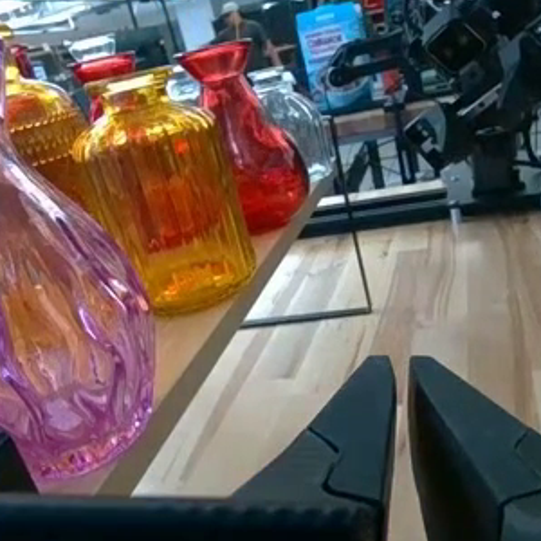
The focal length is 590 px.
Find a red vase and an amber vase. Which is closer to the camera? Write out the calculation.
Red vase: pixel (269, 168), depth ≈ 33.2 cm
Amber vase: pixel (161, 201), depth ≈ 22.7 cm
Depths: 22.7 < 33.2
Closer: amber vase
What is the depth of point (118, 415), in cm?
16.3
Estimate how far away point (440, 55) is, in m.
0.542
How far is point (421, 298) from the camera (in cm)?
55.2
